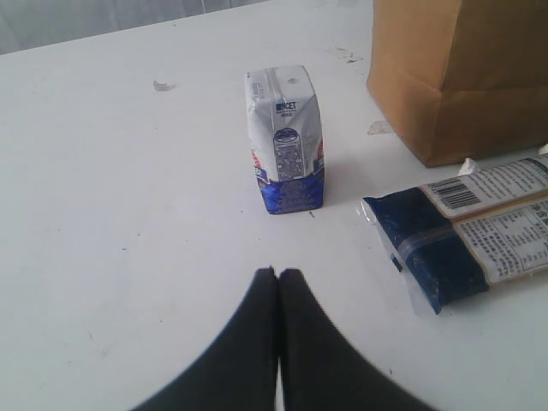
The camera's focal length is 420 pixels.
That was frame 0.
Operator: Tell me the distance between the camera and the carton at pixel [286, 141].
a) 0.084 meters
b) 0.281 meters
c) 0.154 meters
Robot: b
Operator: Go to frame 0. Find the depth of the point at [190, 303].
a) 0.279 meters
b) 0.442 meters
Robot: a
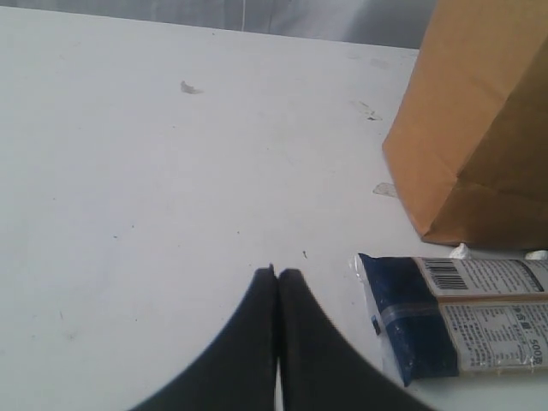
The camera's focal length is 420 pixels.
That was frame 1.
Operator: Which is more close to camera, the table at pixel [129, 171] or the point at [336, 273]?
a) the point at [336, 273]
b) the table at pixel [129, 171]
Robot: a
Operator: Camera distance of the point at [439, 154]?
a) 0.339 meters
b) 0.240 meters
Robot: a
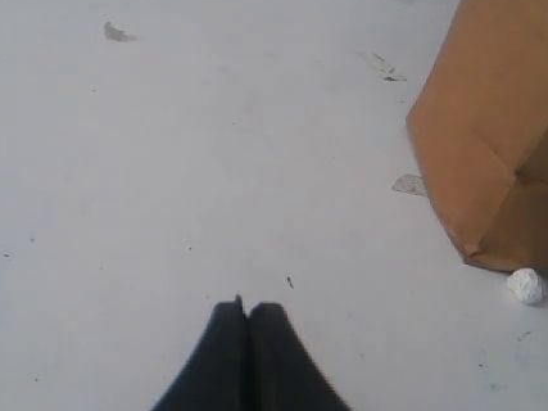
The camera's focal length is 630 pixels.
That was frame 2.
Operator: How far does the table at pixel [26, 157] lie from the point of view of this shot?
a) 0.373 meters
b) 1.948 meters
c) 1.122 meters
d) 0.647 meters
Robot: a
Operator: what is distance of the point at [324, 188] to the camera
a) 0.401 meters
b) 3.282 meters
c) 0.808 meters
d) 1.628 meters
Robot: a
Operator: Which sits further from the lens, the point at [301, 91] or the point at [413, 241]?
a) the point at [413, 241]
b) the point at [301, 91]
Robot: b
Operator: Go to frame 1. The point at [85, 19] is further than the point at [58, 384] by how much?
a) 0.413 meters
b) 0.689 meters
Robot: a
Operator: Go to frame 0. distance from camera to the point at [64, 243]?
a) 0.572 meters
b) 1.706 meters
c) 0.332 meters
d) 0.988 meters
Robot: c
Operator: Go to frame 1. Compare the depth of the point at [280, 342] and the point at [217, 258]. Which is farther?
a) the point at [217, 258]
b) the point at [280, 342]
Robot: a
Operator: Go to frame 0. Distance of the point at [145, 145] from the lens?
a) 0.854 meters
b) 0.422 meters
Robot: b
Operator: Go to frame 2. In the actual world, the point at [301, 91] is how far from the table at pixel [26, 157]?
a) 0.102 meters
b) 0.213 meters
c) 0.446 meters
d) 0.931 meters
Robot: b
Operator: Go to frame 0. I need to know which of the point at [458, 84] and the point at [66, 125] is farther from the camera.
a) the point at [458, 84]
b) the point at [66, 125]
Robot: b
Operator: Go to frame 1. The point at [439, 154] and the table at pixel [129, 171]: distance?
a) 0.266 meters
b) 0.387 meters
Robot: a
